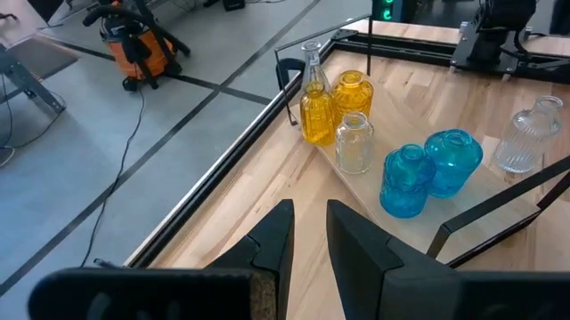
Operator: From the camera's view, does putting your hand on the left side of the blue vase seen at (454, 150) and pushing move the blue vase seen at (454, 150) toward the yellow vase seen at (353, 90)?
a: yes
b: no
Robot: b
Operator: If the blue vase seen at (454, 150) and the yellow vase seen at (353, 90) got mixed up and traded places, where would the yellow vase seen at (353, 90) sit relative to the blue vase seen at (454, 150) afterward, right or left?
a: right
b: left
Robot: a
